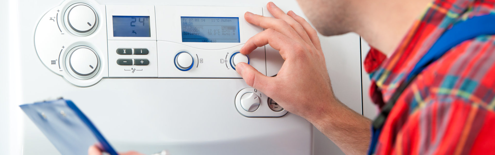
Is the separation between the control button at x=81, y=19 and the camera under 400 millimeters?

no

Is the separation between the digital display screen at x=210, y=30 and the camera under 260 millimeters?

no

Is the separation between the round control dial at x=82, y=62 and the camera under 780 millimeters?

yes

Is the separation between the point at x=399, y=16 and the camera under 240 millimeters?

no

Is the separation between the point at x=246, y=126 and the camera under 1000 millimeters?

yes

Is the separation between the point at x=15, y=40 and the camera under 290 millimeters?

no

